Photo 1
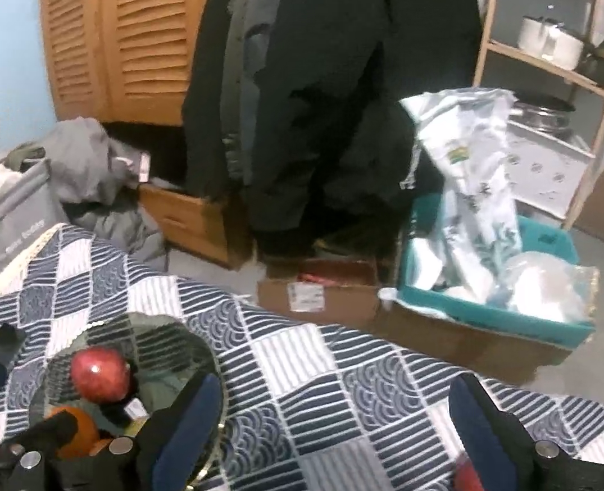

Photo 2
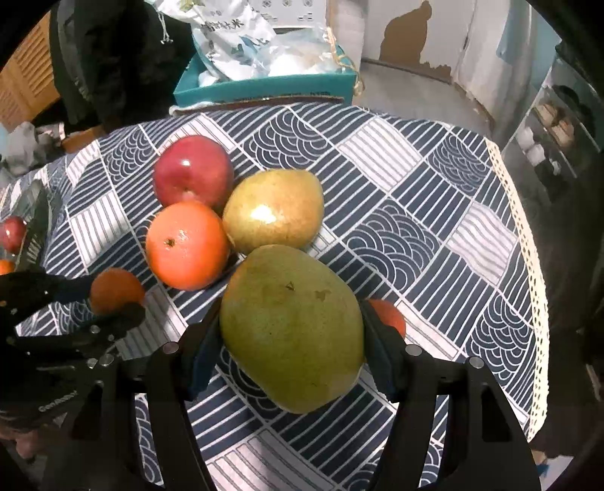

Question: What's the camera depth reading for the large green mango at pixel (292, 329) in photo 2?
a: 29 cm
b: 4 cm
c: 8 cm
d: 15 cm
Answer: c

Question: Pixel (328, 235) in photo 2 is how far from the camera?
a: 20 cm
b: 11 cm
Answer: a

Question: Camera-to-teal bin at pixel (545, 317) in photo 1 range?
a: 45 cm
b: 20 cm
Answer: a

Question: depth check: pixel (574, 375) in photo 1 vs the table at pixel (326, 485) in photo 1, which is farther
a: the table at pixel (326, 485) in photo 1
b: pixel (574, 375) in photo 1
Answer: b

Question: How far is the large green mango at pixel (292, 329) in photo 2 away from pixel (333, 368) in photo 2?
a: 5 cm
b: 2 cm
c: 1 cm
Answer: b

